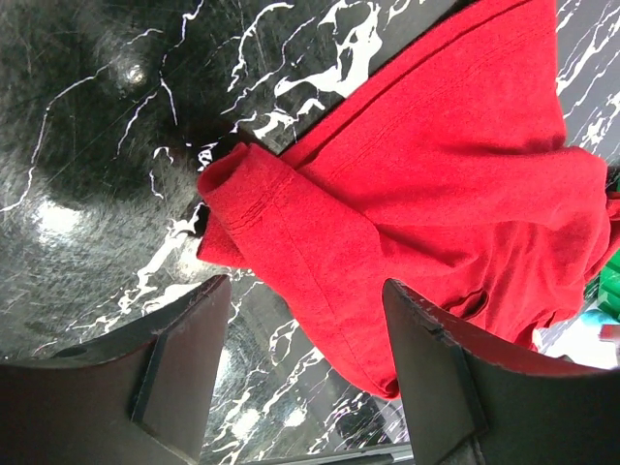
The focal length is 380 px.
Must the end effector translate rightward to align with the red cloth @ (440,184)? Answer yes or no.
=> Yes.
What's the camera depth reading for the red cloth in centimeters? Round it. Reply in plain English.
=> Estimated at 23cm.
